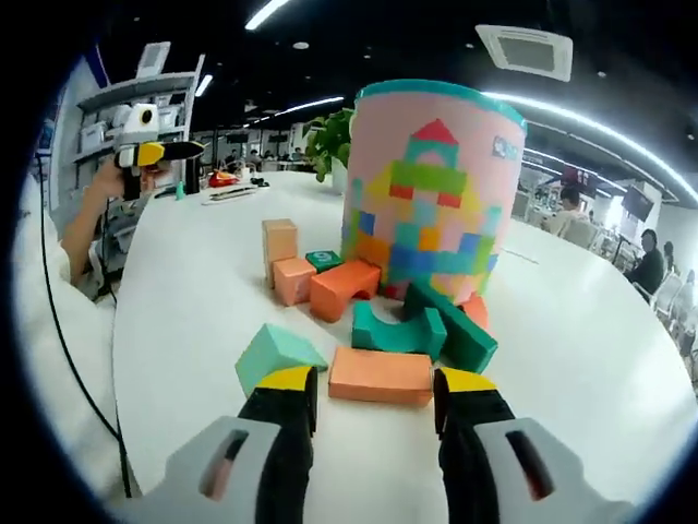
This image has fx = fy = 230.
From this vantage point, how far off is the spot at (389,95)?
15.1 centimeters
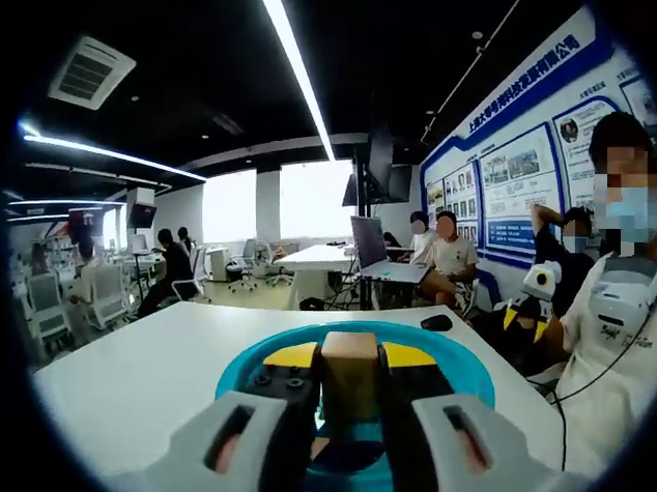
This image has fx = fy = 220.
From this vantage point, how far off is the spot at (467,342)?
44.4 centimeters
